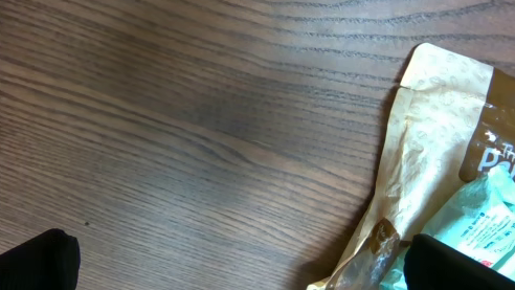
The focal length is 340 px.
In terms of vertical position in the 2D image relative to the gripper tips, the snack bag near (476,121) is further up.
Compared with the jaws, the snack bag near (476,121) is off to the right.
